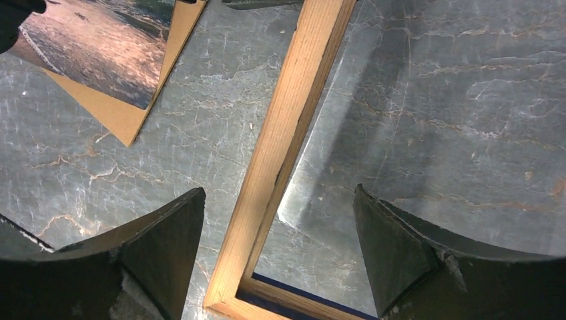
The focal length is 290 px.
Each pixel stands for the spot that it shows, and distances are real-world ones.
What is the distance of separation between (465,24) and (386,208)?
14.5 cm

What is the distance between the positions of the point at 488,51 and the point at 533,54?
2.3 cm

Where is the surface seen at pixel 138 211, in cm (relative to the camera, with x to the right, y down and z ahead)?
(-14.1, 4.9, 28.3)

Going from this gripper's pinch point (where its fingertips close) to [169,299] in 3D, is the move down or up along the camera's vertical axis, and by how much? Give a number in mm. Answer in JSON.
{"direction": "down", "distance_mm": 32}

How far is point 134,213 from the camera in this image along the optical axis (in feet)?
0.934

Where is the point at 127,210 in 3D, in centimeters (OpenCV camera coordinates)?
(-15.5, 4.9, 28.8)

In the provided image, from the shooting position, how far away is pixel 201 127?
9.71 inches

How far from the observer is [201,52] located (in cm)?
23.6

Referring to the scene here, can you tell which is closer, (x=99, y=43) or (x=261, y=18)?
(x=261, y=18)

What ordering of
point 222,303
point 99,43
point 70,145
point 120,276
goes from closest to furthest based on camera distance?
point 120,276 → point 222,303 → point 99,43 → point 70,145

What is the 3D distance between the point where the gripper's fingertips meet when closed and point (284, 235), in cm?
9.9

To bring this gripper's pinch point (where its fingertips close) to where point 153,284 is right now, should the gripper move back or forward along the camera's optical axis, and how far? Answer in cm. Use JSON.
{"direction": "back", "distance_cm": 6.1}

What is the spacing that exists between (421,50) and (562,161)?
10.8 centimetres

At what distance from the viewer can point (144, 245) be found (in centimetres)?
8.3

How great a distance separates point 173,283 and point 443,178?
177mm

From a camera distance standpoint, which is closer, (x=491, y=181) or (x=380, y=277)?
(x=380, y=277)

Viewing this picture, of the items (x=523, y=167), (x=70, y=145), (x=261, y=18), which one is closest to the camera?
(x=523, y=167)

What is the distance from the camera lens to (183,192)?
26.3cm

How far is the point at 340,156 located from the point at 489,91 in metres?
0.102

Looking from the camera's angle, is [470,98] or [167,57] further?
[167,57]

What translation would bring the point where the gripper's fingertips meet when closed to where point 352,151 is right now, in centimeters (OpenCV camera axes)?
(5.3, -2.4, 6.1)

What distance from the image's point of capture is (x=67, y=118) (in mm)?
294

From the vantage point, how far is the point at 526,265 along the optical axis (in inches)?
1.72

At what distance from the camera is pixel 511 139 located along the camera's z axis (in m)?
0.179

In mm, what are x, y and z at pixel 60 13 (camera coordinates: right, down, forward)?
(-208, -139, 270)

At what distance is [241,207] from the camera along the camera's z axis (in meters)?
0.142

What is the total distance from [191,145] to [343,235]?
0.148 meters
